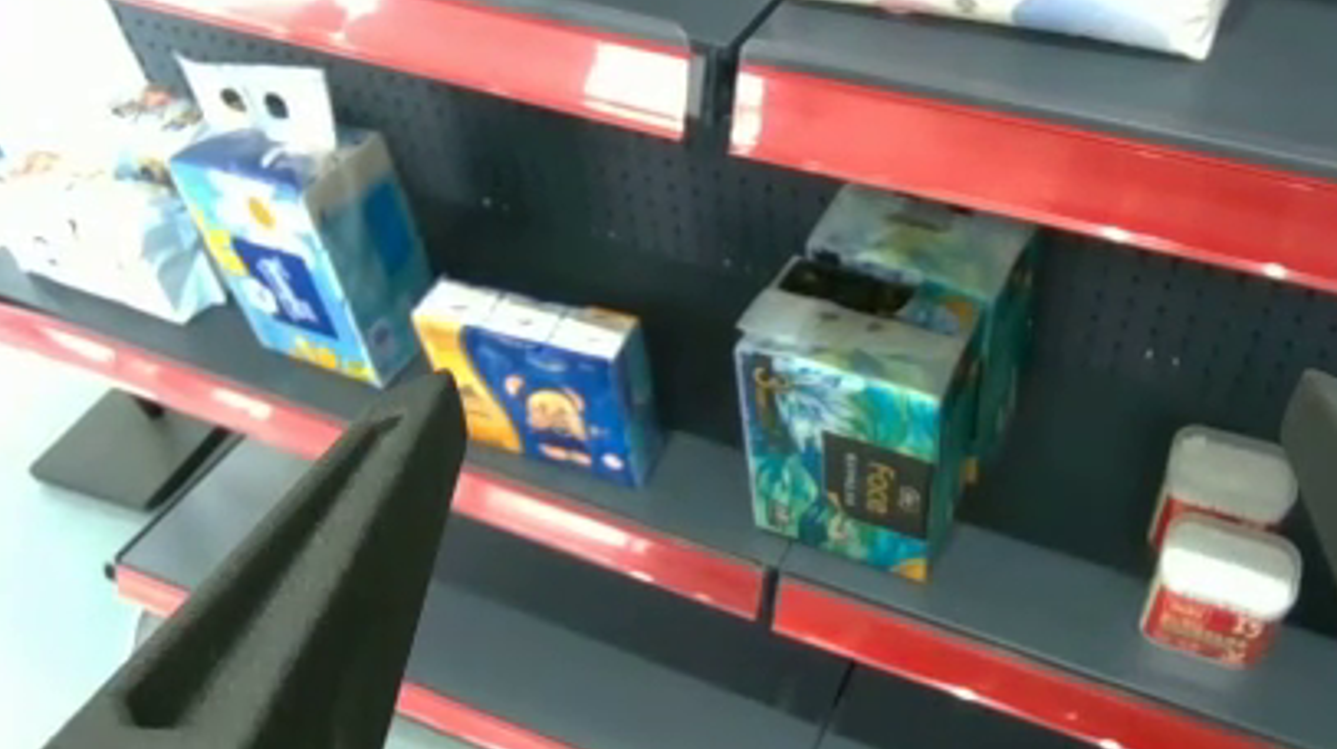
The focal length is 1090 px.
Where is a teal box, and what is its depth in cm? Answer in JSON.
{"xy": [300, 215], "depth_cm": 73.2}
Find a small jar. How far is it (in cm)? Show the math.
Position in the image: (1230, 576)
Endpoints: (1157, 572), (1286, 611)
Size in pixels = √((1286 − 1157)² + (611 − 572)²) = 135 px
Actual size ≈ 7.8 cm
Depth = focal length × actual size / size in pixels = 1090 × 7.8 / 135 = 63.0 cm
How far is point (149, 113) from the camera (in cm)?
90.3
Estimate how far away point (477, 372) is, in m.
0.736
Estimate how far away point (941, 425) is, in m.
0.627
